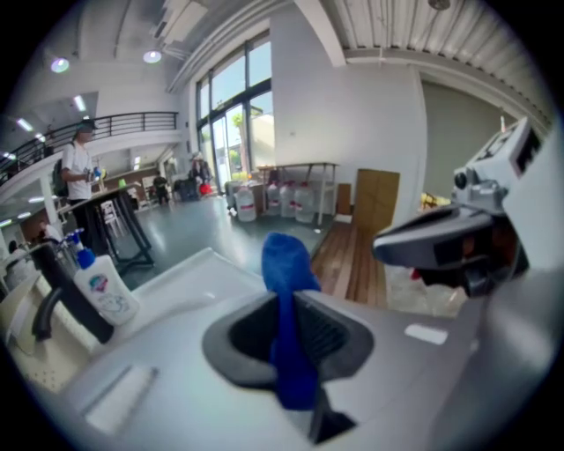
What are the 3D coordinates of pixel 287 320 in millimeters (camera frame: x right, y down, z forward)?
(3, 74, 91)

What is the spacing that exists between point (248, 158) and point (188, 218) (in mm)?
1859

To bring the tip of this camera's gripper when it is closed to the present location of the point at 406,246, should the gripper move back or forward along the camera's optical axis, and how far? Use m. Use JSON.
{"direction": "back", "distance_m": 0.030}

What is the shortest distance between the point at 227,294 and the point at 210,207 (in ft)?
10.070

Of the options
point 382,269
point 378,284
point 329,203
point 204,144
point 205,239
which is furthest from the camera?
point 204,144

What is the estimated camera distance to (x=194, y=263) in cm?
26.9

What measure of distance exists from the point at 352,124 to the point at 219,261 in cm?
222.1

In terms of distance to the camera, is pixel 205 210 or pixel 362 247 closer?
pixel 362 247

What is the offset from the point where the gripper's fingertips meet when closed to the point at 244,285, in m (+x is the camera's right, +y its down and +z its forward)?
(-0.079, 0.055, 0.115)

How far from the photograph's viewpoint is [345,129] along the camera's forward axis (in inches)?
60.43

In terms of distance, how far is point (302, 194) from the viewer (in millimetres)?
1637

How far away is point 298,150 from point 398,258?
91.06 inches

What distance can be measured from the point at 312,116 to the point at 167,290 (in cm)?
243.9

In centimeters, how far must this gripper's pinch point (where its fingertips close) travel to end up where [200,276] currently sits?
22.9

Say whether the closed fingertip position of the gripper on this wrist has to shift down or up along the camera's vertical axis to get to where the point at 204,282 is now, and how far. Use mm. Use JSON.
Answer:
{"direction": "down", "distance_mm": 57}

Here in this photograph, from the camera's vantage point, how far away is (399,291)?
0.917 meters

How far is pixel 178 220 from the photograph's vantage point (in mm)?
2133

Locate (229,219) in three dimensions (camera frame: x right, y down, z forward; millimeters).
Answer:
(-835, -103, 1977)

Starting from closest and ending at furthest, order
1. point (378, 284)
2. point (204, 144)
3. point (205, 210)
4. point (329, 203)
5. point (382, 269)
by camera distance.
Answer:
1. point (378, 284)
2. point (382, 269)
3. point (329, 203)
4. point (205, 210)
5. point (204, 144)

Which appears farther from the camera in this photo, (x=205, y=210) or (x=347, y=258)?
(x=205, y=210)

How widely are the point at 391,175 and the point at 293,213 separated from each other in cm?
149.2

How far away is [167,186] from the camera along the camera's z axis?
13.802 ft

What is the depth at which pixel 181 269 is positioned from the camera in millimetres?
244

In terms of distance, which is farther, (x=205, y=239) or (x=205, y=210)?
(x=205, y=210)

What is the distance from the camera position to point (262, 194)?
2.051m

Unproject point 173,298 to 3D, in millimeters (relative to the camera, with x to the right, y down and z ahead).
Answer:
(-201, 131, 183)

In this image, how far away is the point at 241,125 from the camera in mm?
2710
